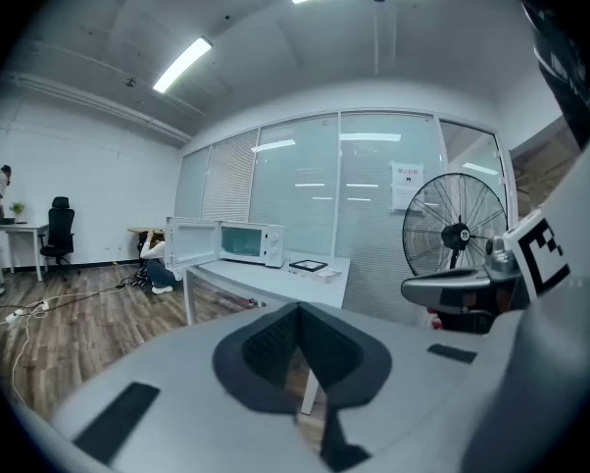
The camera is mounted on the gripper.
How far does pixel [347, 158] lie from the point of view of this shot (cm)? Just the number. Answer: 135.8
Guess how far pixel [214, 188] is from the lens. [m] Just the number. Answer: 2.081
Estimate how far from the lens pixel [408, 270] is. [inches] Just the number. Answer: 46.0
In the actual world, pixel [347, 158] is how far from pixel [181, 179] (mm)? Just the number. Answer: 3123
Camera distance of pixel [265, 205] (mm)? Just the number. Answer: 1725
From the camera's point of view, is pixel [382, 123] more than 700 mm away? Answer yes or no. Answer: Yes
